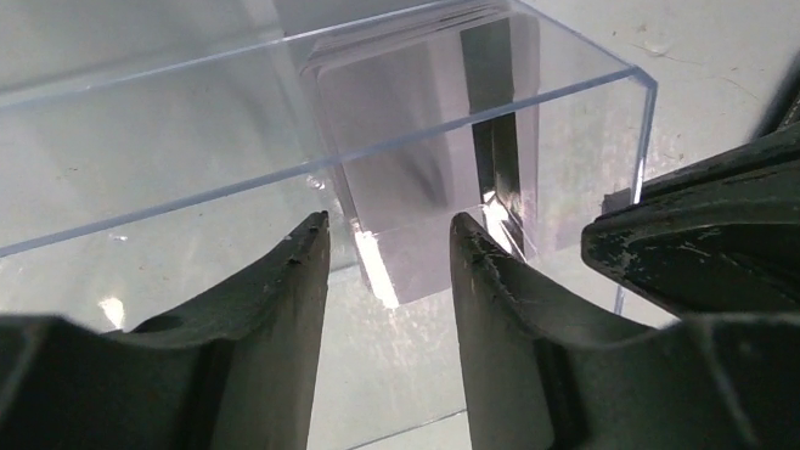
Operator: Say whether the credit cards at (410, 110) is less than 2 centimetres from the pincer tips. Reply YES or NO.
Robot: NO
